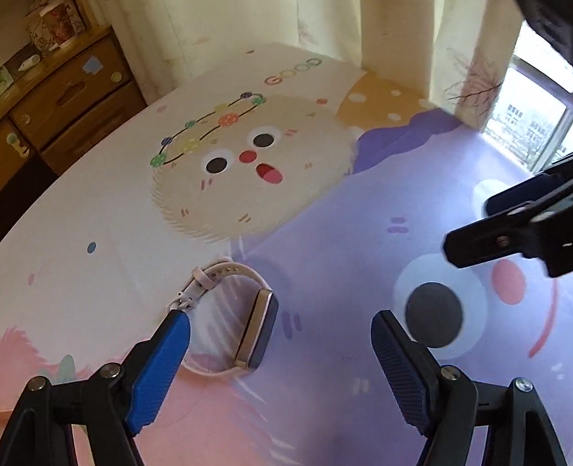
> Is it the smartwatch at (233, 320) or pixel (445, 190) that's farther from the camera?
pixel (445, 190)
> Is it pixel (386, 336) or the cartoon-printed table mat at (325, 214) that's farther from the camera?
the cartoon-printed table mat at (325, 214)
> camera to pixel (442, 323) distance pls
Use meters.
0.144 meters
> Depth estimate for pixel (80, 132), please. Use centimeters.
59.0 centimeters
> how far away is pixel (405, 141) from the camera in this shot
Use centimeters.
21.8 centimeters
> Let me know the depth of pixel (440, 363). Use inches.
5.2 inches
